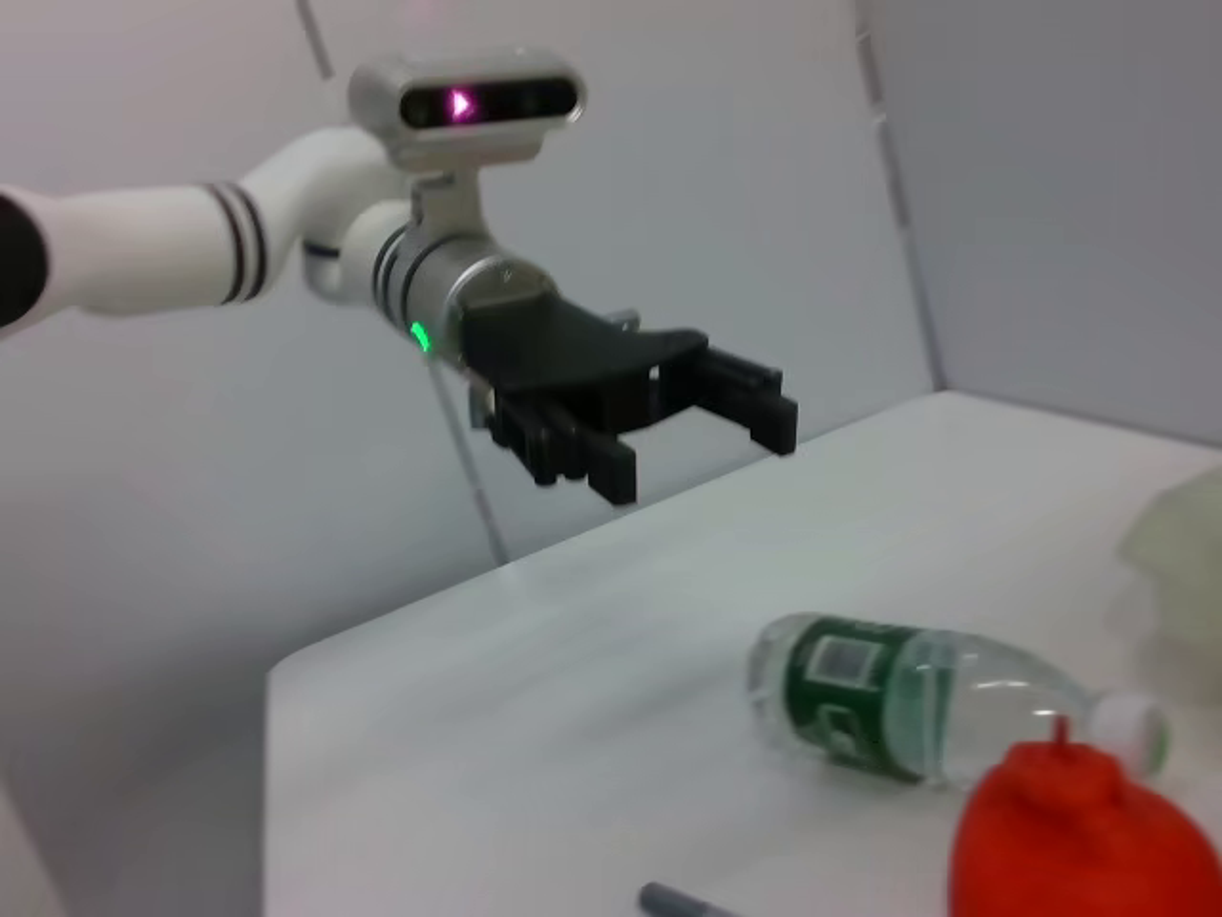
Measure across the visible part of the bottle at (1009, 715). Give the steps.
True size ≈ 17.6 cm
Opposite edges: (748, 684), (1167, 735)
Size in pixels = √((1167 - 748)² + (735 - 684)²) = 422 px
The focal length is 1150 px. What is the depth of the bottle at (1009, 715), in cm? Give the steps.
Distance = focal length · true size / size in pixels = 1150 · 17.6 / 422 = 48.0 cm
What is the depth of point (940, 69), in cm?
83.8
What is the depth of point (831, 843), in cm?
47.0
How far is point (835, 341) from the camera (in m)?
0.972
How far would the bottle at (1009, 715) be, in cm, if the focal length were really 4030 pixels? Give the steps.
Distance = focal length · true size / size in pixels = 4030 · 17.6 / 422 = 168.1 cm
